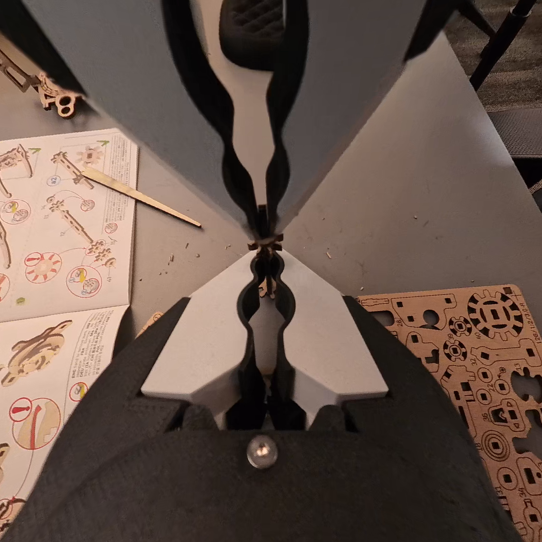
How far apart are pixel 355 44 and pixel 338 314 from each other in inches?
2.73

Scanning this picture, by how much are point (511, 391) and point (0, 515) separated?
0.835 ft

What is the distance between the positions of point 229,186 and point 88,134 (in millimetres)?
218

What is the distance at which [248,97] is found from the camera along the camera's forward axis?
9.02 inches

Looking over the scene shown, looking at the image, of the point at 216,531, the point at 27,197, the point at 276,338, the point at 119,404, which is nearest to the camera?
the point at 216,531

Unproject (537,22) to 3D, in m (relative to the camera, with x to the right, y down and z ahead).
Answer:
(1.435, -1.332, 1.399)

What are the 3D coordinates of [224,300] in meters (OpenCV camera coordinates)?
(-0.017, 0.011, 0.095)

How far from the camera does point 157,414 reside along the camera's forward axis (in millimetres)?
60

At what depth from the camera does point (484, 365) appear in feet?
0.471

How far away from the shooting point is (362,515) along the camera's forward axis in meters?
0.042

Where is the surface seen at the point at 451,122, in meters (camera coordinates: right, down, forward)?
(0.150, -0.123, 0.216)

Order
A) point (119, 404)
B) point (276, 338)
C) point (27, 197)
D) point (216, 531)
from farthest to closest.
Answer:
1. point (27, 197)
2. point (276, 338)
3. point (119, 404)
4. point (216, 531)

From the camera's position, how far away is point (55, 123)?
217 millimetres

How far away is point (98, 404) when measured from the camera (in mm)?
62

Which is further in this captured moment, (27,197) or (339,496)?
(27,197)

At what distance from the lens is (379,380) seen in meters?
0.067

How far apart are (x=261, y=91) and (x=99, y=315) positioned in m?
0.224

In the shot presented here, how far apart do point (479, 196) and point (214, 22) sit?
30.4cm

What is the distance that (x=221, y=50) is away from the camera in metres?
0.252

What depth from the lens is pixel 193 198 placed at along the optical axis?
19.0 centimetres

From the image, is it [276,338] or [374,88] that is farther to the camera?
[276,338]

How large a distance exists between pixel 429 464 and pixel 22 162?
0.298 metres
